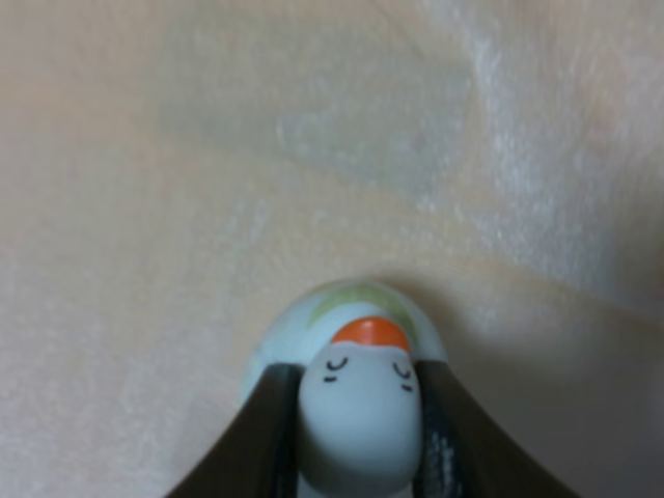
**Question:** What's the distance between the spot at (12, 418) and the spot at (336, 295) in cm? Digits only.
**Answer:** 9.5

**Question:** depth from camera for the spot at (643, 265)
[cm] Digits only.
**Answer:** 15.0

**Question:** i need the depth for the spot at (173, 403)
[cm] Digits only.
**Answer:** 16.0

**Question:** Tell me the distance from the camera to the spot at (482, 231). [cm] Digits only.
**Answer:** 14.7

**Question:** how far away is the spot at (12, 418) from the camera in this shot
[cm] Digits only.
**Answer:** 16.0

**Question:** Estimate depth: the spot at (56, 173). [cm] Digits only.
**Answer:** 14.1

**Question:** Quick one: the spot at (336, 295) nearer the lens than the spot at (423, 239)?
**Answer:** yes

